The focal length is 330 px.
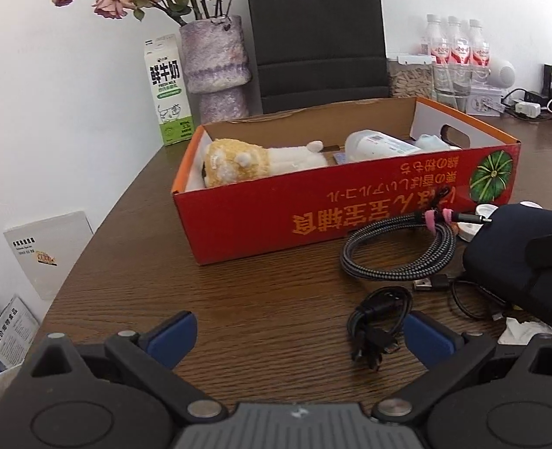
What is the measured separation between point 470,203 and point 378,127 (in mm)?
229

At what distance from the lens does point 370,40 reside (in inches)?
21.47

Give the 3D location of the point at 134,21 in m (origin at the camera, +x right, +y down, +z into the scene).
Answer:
(-0.342, -0.476, 0.605)

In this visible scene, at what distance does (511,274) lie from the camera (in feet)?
0.536

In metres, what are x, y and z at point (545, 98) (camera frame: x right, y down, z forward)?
(0.732, -0.359, 0.614)

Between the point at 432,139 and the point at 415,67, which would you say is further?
the point at 415,67

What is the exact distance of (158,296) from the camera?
0.258 m

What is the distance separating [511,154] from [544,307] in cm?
18.9

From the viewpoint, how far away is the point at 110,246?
1.126 feet

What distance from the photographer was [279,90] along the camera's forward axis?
60.4cm

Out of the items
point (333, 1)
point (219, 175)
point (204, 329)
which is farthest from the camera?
point (333, 1)

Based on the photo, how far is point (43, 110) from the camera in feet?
2.271

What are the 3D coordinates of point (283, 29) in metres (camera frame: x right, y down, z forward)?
(0.008, -0.374, 0.546)

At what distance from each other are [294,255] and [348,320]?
92 mm

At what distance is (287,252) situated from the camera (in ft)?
0.925

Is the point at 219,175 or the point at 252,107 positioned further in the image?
the point at 252,107

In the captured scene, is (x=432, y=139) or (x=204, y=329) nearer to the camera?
(x=204, y=329)

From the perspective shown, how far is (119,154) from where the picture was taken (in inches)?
30.63

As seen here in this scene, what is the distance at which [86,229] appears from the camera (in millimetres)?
892

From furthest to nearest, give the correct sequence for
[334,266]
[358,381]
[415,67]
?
[415,67] > [334,266] > [358,381]

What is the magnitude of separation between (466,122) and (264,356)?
0.351 metres

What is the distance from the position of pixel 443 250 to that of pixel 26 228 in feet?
3.884

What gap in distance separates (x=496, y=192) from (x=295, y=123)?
0.286m
